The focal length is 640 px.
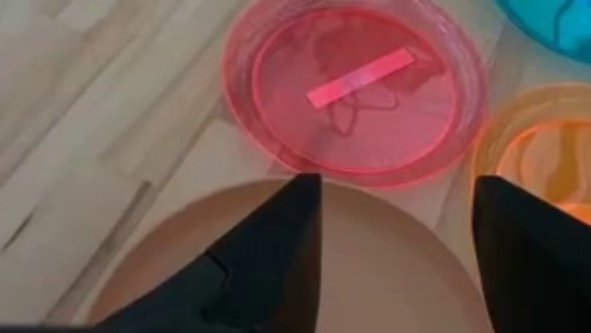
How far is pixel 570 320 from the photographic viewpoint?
7.1cm

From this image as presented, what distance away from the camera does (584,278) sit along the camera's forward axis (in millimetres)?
69

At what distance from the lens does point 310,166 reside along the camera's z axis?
0.348m

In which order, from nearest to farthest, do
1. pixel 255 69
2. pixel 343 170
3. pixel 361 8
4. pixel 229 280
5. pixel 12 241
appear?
pixel 229 280, pixel 12 241, pixel 343 170, pixel 255 69, pixel 361 8

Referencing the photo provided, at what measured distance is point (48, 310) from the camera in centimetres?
30.2

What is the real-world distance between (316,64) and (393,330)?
16.3 centimetres

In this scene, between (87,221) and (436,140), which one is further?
(436,140)

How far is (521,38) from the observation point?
16.17 inches

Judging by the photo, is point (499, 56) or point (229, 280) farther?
point (499, 56)

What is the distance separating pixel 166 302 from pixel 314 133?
297 millimetres

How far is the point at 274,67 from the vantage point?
1.249 feet

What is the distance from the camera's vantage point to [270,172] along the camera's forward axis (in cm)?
34.5

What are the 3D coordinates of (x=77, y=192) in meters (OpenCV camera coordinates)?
(-0.108, 0.012, 0.333)

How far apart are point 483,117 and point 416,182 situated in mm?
65

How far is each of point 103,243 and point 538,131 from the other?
0.820 feet

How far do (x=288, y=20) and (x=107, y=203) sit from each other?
158 mm

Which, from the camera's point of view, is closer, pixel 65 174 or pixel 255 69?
pixel 65 174

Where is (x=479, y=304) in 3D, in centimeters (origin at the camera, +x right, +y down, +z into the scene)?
(9.1, 6.8, 31.7)

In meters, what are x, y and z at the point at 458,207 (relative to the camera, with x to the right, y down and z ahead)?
(0.088, 0.022, 0.343)

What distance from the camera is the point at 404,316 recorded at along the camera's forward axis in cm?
31.2

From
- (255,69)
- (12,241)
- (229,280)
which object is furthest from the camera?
(255,69)

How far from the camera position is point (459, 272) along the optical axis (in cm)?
32.5

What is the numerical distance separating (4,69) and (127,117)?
76 millimetres
